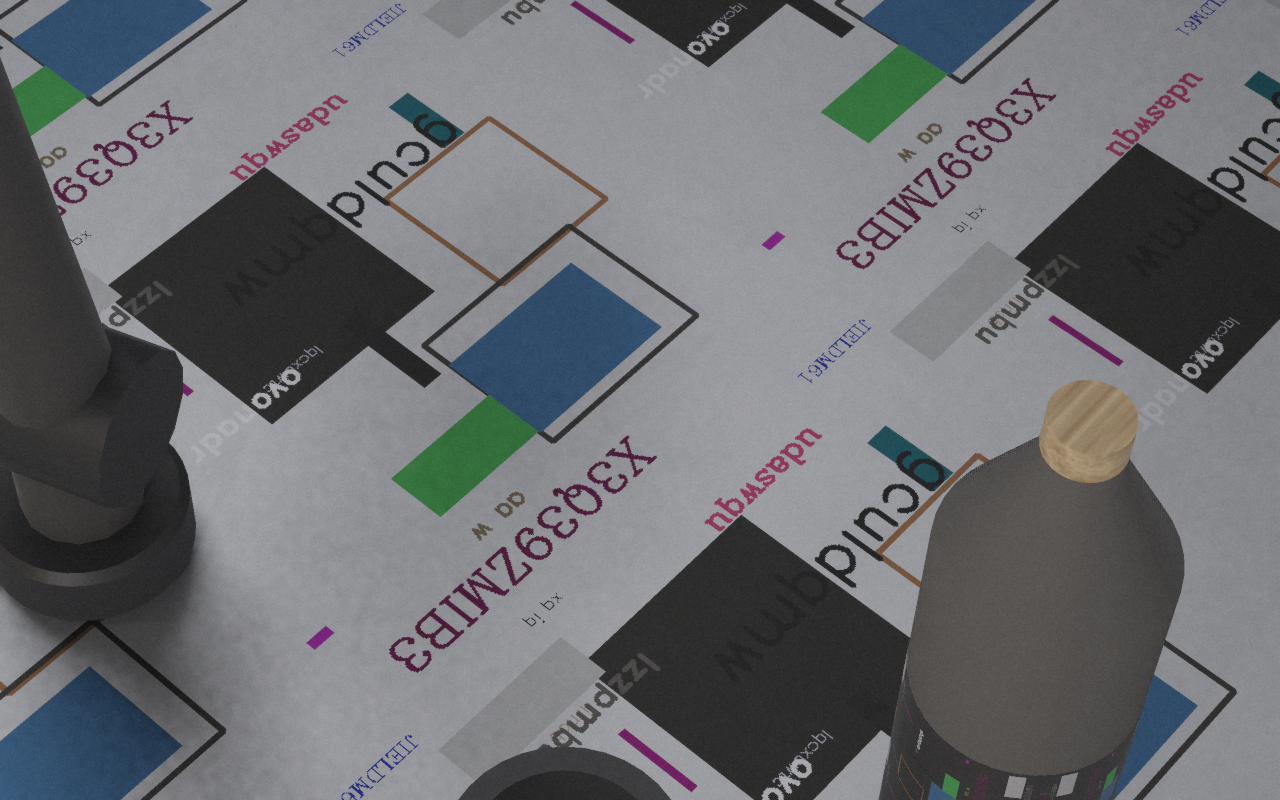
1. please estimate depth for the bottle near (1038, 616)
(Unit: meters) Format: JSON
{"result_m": 0.95}
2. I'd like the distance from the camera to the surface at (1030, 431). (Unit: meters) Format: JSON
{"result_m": 1.30}
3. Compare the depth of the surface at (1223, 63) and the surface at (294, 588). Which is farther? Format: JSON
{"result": "surface at (1223, 63)"}
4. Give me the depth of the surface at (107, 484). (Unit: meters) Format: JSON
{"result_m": 1.15}
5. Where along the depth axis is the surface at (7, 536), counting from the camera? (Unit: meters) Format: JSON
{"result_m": 1.21}
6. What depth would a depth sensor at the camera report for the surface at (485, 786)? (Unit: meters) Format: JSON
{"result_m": 1.13}
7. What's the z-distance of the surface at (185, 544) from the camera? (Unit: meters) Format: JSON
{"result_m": 1.23}
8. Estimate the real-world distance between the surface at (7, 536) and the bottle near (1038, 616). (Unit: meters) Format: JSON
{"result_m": 0.48}
